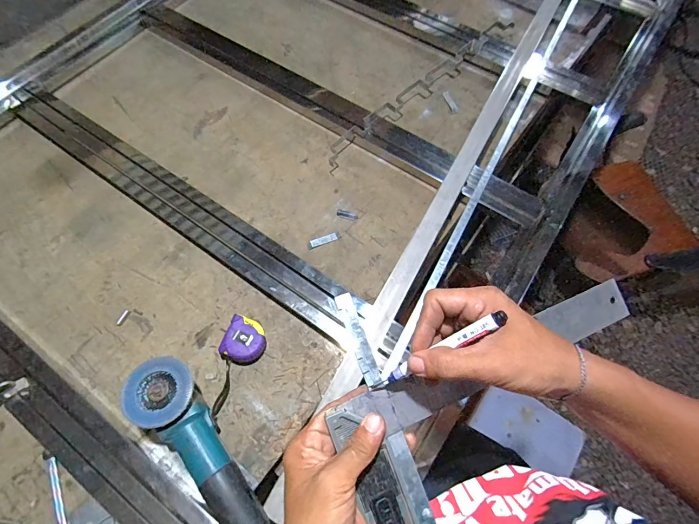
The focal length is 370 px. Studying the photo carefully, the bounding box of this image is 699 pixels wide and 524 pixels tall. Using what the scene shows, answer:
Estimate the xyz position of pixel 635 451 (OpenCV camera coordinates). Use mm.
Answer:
(230, 153, 294)

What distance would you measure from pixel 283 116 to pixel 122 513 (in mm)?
797

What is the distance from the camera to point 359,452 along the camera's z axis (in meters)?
0.29

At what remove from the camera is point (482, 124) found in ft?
2.49

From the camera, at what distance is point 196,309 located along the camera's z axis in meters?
0.68

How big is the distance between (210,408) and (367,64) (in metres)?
0.85

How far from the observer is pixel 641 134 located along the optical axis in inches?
67.15

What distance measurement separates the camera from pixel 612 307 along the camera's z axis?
40.2 centimetres

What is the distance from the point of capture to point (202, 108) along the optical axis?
2.856 ft

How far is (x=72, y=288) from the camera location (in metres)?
0.69

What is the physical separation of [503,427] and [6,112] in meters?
1.68

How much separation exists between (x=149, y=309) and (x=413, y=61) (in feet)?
2.75

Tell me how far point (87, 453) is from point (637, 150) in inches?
88.25

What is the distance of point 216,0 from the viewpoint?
3.335ft

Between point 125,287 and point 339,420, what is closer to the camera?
point 339,420

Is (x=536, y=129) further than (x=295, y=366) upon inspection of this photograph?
Yes

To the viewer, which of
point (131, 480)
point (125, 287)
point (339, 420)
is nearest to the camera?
point (339, 420)

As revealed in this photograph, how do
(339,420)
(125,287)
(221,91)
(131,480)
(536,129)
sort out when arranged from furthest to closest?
(536,129), (221,91), (125,287), (131,480), (339,420)

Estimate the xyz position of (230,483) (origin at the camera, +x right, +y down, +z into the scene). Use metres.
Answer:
(-0.167, 0.311, 0.514)

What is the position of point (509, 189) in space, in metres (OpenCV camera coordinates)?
(0.324, -0.148, 0.743)

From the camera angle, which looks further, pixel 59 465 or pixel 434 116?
pixel 434 116

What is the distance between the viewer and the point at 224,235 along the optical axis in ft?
2.23

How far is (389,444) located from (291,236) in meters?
0.49
